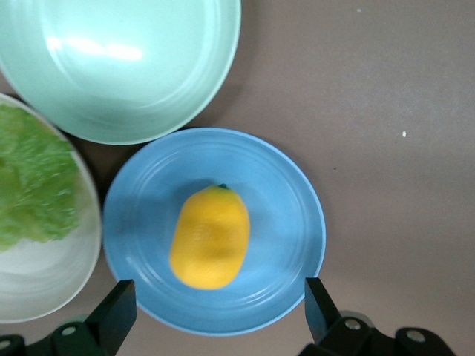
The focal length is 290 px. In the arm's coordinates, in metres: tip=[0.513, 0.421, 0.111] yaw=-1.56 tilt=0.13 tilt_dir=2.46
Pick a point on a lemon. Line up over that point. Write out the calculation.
Lemon: at (211, 237)
Going straight down, the gripper lands at: (230, 241)
Error right in the picture: about -0.014 m
Error up in the picture: about 0.004 m
Picture right, in the arm's axes = (cos(yaw), sin(yaw)) = (cos(-1.56), sin(-1.56)) = (0.011, -1.000)
Picture up, in the arm's axes = (-sin(yaw), cos(yaw)) = (1.000, 0.011)
Move = error right * picture right + error up * picture up = -0.014 * (0.011, -1.000) + 0.004 * (1.000, 0.011) = (0.004, 0.014) m
New position = tip + move = (0.513, 0.421) + (0.004, 0.014) = (0.517, 0.435) m
Distance to move = sqrt(0.004^2 + 0.014^2) = 0.015 m
Lined up to begin with (within 0.02 m)? 0.015 < 0.02, so yes
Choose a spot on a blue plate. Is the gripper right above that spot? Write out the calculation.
Blue plate: at (293, 215)
Going straight down, the gripper lands at: (230, 241)
Error right in the picture: about 0.051 m
Error up in the picture: about 0.006 m
Picture right, in the arm's axes = (cos(yaw), sin(yaw)) = (cos(-1.56), sin(-1.56)) = (0.011, -1.000)
Picture up, in the arm's axes = (-sin(yaw), cos(yaw)) = (1.000, 0.011)
Move = error right * picture right + error up * picture up = 0.051 * (0.011, -1.000) + 0.006 * (1.000, 0.011) = (0.007, -0.051) m
New position = tip + move = (0.513, 0.421) + (0.007, -0.051) = (0.520, 0.370) m
Distance to move = sqrt(0.007^2 + (-0.051)^2) = 0.051 m
Lined up (within 0.02 m)? 0.051 >= 0.02, so no
